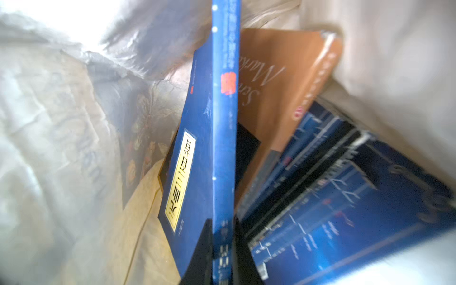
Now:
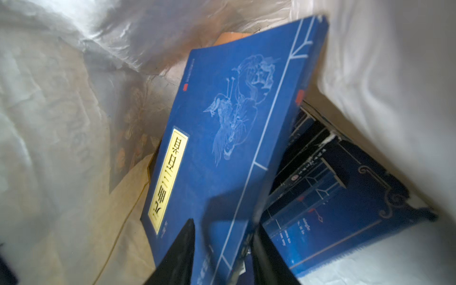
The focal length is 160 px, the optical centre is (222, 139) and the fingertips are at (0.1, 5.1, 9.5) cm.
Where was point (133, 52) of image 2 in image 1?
[140, 60]
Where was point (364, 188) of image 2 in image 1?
[398, 188]
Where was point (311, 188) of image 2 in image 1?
[337, 191]
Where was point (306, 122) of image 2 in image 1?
[334, 123]
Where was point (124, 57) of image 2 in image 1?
[130, 66]
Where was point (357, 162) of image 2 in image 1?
[389, 162]
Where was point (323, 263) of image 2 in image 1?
[355, 268]
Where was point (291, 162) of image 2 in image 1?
[317, 165]
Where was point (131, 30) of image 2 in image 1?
[139, 38]
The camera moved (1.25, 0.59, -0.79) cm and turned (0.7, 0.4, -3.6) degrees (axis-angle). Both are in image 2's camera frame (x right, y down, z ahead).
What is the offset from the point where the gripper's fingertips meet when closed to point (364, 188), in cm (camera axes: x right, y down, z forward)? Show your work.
Same point in image 1: (398, 188)
Lens distortion: small
Corrected for the turn = (398, 188) rotated by (-0.7, -0.4, 3.6) degrees = (393, 201)
Disparity in x = 393 - 364 = 29 px
Pixels from centre = 393 - 222 = 171 px
Depth = (focal length · move right - pixels from centre · move ahead) / disparity = (160 · 1.25 - 171 · (-0.79)) / 29 = (200 - (-135.09)) / 29 = 335.09 / 29 = 11.6 cm
Right of the camera ≈ 10.4 cm
Down from the camera ≈ 3.3 cm
Offset = (right, down, depth) - fingertips = (10.4, 3.3, 11.6) - (0.1, 5.1, 9.5) = (10.3, -1.8, 2.1) cm
Between the fingers? no
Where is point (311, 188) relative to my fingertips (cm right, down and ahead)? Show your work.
Same point in image 1: (337, 191)
Lens distortion: small
Corrected for the turn = (337, 191) rotated by (-0.7, -0.4, 3.6) degrees = (332, 200)
Disparity in x = 332 - 311 = 21 px
Pixels from centre = 332 - 222 = 110 px
Depth = (focal length · move right - pixels from centre · move ahead) / disparity = (160 · 1.25 - 110 · (-0.79)) / 21 = (200 - (-86.9)) / 21 = 286.9 / 21 = 13.7 cm
Right of the camera ≈ 7.6 cm
Down from the camera ≈ 4.0 cm
Offset = (right, down, depth) - fingertips = (7.6, 4.0, 13.7) - (0.1, 5.1, 9.5) = (7.5, -1.1, 4.2) cm
Between the fingers? no
